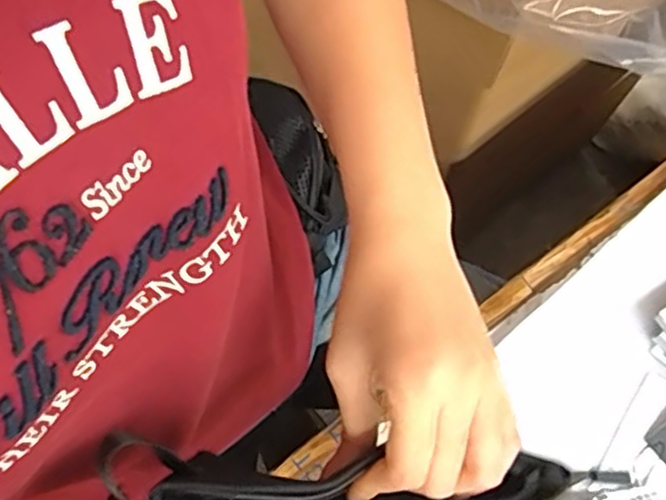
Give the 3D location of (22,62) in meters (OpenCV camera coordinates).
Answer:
(-0.085, -0.049, 0.188)

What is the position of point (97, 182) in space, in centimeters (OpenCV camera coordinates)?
(-7.4, -2.0, 21.1)

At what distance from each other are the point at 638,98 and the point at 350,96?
105.3 cm

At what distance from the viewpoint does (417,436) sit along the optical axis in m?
0.260

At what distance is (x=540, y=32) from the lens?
1.580 feet

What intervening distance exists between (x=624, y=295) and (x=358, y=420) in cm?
27.2

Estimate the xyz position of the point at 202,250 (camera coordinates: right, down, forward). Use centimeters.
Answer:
(-5.2, 0.2, 26.1)

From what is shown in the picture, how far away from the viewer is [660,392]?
0.452m

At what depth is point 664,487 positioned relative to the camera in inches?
16.76

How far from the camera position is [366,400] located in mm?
291

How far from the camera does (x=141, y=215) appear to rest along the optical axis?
228 millimetres

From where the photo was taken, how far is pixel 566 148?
134.0 cm

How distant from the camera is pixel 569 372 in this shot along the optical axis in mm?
462

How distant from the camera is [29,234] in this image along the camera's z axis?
0.202 metres
